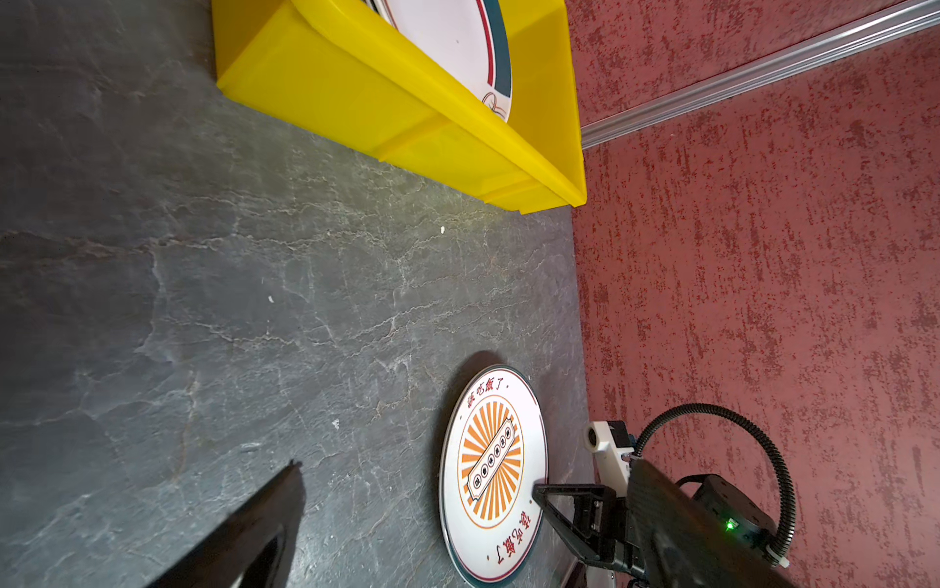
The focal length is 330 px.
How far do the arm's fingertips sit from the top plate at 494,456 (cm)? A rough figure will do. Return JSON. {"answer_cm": 26}
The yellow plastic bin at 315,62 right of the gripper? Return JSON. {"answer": false}
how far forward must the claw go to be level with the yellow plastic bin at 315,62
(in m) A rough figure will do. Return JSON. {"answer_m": 0.11}
